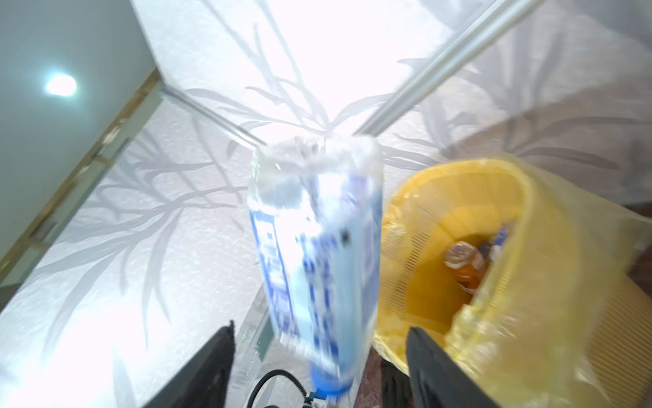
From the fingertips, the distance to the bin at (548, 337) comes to 19.1 centimeters.
